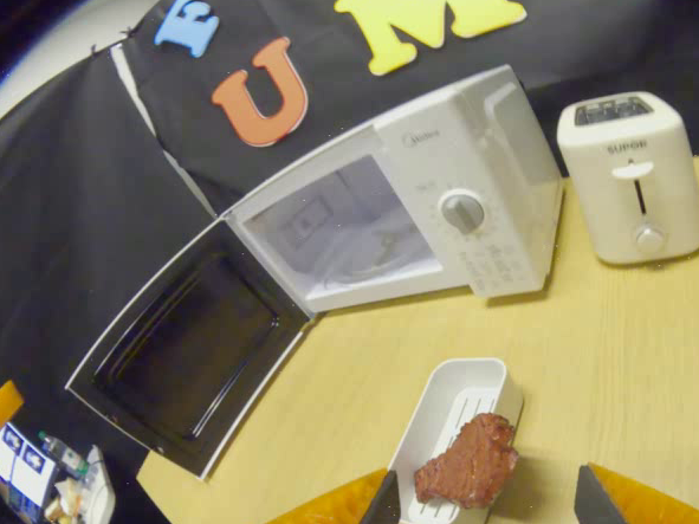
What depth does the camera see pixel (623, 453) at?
161 millimetres, roughly.
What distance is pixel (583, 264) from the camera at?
Somewhere near 353 millimetres.
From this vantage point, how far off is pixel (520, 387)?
I'd estimate 268 millimetres.
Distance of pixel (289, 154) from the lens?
970 millimetres.
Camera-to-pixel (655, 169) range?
Maybe 232 millimetres.
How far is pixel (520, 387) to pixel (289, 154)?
About 887 millimetres apart.
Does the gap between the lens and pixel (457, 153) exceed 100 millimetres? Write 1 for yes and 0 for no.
1
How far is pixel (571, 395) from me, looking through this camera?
About 229 millimetres.
